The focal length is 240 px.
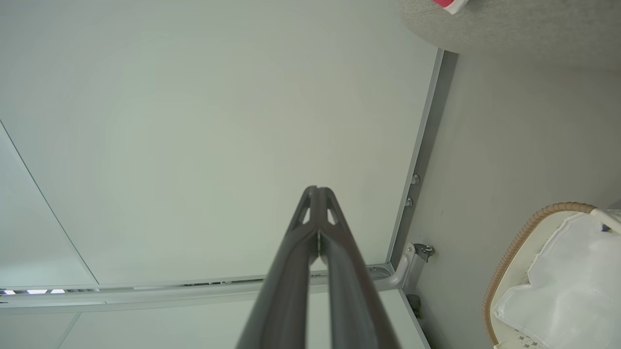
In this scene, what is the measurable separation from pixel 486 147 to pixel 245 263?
85.9 centimetres

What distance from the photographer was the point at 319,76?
629 mm

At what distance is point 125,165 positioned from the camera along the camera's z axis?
0.68m

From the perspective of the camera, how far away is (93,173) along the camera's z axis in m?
0.68

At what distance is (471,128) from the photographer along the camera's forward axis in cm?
64.8

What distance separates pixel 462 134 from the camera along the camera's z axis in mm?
684

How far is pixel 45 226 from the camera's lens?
0.73m

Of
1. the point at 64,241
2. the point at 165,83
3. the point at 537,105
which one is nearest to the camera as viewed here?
the point at 537,105

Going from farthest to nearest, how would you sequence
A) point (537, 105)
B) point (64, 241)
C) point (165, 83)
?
point (64, 241) → point (165, 83) → point (537, 105)

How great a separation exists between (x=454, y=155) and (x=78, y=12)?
100.1 centimetres

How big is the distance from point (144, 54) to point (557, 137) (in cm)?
88.1

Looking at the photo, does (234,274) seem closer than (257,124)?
No

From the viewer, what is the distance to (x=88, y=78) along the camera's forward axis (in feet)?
1.86

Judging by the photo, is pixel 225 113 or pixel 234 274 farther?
pixel 234 274

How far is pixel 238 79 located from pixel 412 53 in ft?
1.49

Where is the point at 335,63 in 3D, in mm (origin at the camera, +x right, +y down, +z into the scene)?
(66, -332, 616)

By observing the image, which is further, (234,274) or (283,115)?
(234,274)

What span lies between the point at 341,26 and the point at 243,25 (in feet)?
0.76

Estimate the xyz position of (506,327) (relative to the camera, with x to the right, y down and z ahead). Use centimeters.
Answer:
(36.4, 24.8, 43.5)

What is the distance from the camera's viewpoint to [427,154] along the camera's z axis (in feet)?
2.77

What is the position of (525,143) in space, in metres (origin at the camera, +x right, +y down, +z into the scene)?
(0.452, -0.105, 0.495)

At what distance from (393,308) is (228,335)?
578 millimetres

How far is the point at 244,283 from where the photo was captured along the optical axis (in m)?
0.97
